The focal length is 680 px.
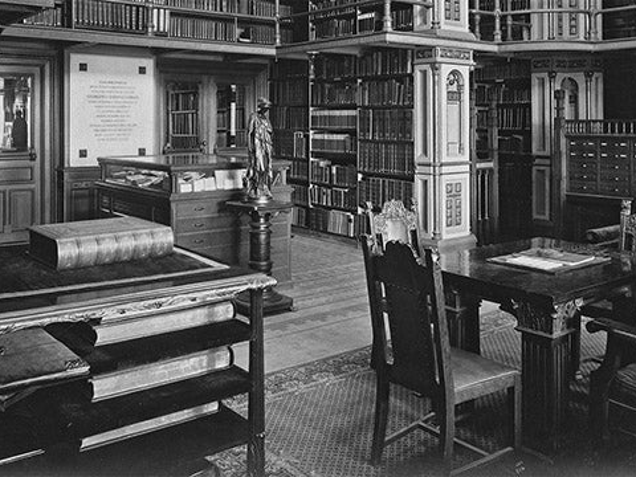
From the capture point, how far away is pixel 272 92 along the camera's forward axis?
10742 mm

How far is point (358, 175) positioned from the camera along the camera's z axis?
928 centimetres

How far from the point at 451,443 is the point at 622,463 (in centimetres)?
88

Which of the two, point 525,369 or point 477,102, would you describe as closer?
point 525,369

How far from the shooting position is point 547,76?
1035 centimetres

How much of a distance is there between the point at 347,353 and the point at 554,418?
71.2 inches

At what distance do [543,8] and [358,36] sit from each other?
3437 millimetres

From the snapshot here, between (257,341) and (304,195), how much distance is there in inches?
330

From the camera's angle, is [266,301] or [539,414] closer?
[539,414]

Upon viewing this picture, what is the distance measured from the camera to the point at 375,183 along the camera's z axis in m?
9.07

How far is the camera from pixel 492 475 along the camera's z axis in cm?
287

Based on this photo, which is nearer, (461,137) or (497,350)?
(497,350)

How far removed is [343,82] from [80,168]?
3.78 metres

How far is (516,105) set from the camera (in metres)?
10.8

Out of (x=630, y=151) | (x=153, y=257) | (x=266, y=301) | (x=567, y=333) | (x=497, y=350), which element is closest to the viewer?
(x=153, y=257)

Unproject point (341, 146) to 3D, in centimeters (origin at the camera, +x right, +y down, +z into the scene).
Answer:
(32, -130, 961)

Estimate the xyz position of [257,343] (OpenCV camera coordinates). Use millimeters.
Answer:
(-185, 323, 2069)

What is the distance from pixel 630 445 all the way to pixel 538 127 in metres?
7.99

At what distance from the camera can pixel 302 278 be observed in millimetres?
7166

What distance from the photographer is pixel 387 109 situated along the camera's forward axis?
348 inches

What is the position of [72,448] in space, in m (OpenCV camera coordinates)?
(-0.65, 0.55, 1.75)

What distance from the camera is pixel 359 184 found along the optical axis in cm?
926

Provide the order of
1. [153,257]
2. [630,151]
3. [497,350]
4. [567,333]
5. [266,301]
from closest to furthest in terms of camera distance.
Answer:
[153,257]
[567,333]
[497,350]
[266,301]
[630,151]
